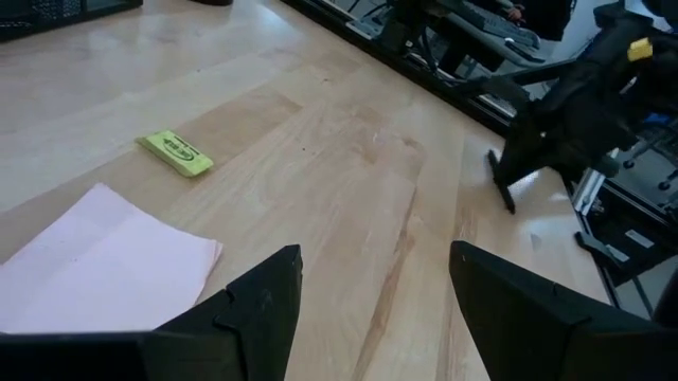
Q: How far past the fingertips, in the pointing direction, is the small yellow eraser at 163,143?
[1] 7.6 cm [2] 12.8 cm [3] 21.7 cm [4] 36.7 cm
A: 2
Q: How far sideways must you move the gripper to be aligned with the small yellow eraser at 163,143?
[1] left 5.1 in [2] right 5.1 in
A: 1
